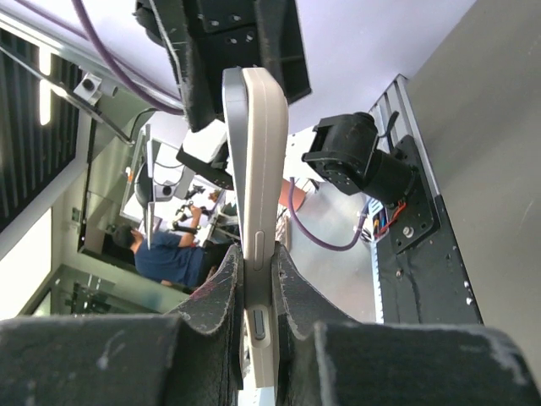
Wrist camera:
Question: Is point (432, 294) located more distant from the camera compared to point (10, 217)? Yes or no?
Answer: no

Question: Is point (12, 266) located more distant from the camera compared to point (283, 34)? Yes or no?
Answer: yes

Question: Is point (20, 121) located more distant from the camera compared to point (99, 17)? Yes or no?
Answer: yes

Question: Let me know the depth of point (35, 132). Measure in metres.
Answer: 3.62 meters

